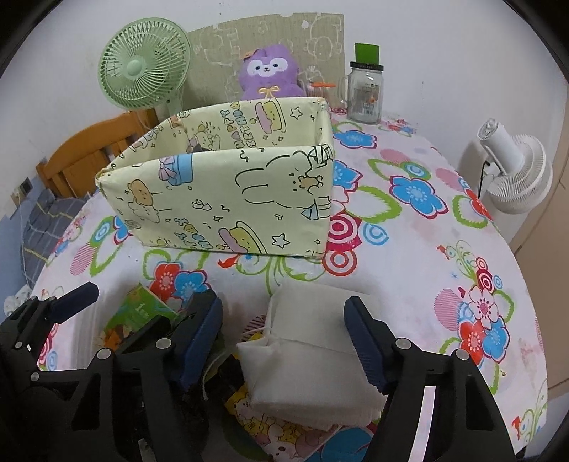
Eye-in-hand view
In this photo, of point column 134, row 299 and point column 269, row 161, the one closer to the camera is point column 269, row 161.
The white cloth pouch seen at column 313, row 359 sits 3.3 inches from the camera.
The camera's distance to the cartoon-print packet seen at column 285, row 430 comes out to 3.4 inches.
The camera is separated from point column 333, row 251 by 7.4 inches.
